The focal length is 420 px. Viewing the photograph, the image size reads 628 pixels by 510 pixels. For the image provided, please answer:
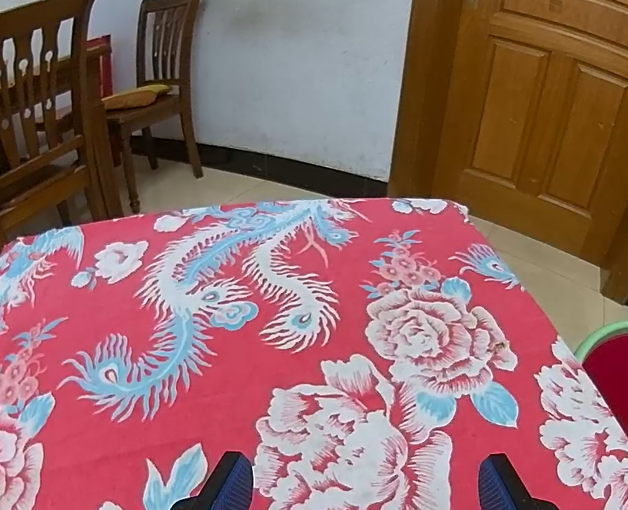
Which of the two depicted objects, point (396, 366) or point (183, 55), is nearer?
point (396, 366)

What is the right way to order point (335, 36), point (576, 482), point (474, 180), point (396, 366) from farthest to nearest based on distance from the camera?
1. point (474, 180)
2. point (335, 36)
3. point (396, 366)
4. point (576, 482)

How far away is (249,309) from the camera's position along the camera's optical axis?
334 millimetres

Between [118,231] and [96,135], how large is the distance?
3.415ft

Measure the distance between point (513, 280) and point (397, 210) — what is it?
0.161 metres

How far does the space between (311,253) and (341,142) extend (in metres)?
1.331

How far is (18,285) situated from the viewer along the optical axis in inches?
14.65

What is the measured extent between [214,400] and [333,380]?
0.080 m

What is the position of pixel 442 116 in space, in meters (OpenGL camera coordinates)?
(0.479, 0.562, -1.553)

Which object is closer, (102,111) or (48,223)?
(102,111)

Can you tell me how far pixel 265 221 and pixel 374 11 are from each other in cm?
122.5

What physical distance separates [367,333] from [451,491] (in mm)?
136

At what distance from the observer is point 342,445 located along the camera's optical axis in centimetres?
22.9

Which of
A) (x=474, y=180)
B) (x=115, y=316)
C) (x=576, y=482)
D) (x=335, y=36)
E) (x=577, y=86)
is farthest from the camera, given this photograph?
(x=474, y=180)

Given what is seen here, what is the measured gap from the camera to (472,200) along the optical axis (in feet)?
5.398

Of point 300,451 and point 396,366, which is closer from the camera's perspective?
point 300,451

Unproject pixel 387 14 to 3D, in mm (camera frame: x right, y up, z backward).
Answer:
(217, 858, -1300)

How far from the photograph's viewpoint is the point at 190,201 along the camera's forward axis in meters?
1.768

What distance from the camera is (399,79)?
1399 millimetres

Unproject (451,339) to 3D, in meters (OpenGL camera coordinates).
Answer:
(0.105, -0.063, -0.306)

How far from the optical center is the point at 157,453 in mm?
223

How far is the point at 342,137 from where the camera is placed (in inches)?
64.39

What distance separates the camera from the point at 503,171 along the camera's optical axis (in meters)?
1.523
